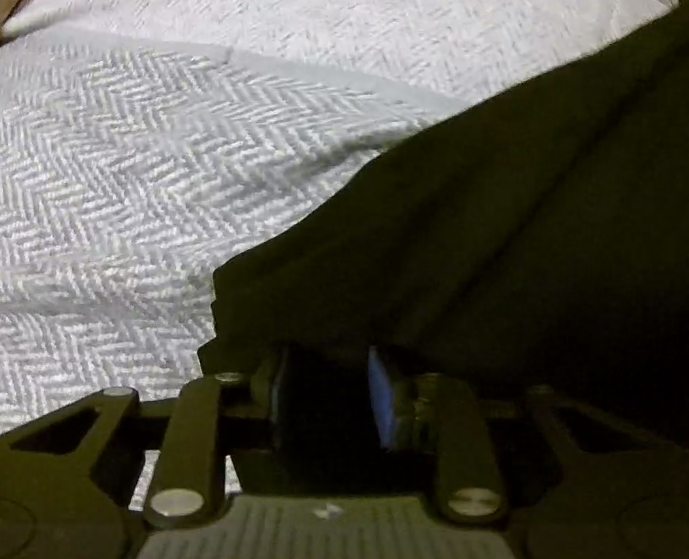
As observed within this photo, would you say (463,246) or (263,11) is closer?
(463,246)

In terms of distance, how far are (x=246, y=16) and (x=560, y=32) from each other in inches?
6.93

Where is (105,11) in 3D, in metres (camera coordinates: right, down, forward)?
(-0.175, -0.193, 0.299)

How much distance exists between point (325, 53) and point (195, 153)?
84 mm

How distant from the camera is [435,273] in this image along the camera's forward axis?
0.455 ft

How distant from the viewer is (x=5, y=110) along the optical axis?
27.9 cm

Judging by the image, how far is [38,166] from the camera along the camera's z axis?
24.5 centimetres

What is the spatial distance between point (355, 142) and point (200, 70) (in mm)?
110

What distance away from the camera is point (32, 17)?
0.32 metres

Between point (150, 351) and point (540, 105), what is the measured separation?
17.2 centimetres

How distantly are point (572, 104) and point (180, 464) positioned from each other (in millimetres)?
137

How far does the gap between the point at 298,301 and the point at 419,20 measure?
173 mm

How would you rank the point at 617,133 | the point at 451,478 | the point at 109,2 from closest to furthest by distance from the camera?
the point at 451,478 < the point at 617,133 < the point at 109,2

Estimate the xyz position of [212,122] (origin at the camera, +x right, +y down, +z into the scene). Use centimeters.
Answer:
(-6.6, -7.8, 23.8)

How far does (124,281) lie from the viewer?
0.689ft

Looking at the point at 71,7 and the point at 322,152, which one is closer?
the point at 322,152

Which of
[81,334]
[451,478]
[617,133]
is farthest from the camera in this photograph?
[81,334]

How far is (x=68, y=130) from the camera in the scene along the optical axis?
254 mm

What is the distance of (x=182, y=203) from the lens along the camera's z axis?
22.1 cm

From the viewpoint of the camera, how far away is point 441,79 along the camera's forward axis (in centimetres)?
21.8

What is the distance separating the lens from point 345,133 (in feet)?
0.72

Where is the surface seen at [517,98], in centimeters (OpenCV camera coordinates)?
(5.2, -5.4, 13.8)

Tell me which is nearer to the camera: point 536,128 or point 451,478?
point 451,478
